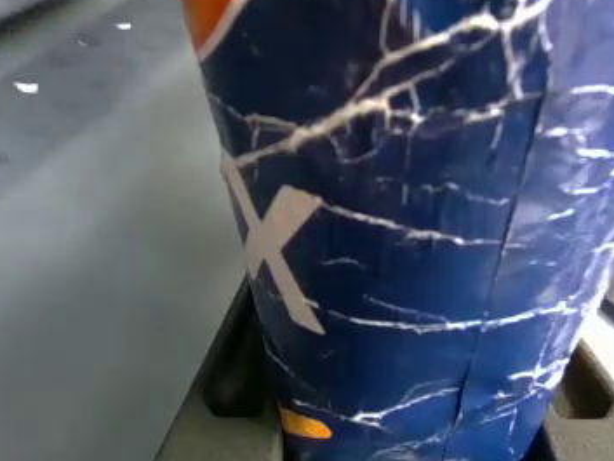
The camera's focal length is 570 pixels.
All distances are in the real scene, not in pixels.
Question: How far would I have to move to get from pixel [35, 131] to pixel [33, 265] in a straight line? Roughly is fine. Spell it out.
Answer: Seventy-six millimetres.

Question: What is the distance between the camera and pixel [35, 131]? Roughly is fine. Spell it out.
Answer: Two hundred ninety millimetres.

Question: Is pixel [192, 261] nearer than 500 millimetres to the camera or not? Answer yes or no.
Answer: Yes.

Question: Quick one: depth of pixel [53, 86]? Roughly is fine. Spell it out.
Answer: Two hundred ninety-seven millimetres.

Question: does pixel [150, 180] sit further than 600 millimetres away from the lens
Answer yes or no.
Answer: No.

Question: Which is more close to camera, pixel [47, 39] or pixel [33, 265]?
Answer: Pixel [33, 265].

